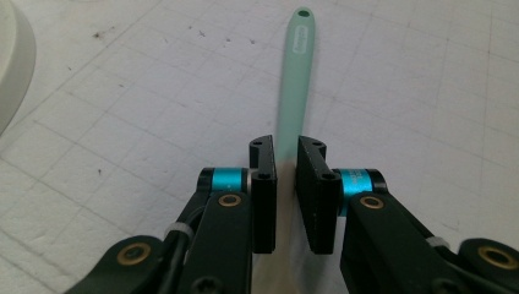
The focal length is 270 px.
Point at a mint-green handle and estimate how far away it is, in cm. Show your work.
Position in the image: (298, 44)
Edge pixels: (282, 83), (307, 86)
Span in the image = √((307 − 282)² + (86 − 83)²) = 25 px
Actual span ≈ 1.3 cm
Depth = focal length × actual span / span in the image = 270 × 1.3 / 25 = 14.0 cm
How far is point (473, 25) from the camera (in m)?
0.174
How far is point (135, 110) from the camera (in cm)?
12.6
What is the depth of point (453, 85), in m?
0.146
